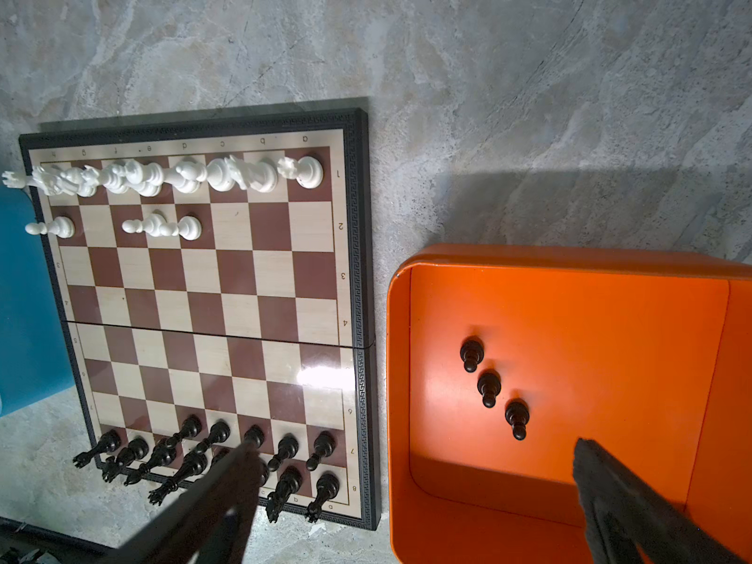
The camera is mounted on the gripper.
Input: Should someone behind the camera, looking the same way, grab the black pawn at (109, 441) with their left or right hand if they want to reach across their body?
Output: Right.
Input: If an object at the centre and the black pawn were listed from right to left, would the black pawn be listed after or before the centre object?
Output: After.
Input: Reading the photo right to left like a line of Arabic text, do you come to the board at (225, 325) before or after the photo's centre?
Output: After.
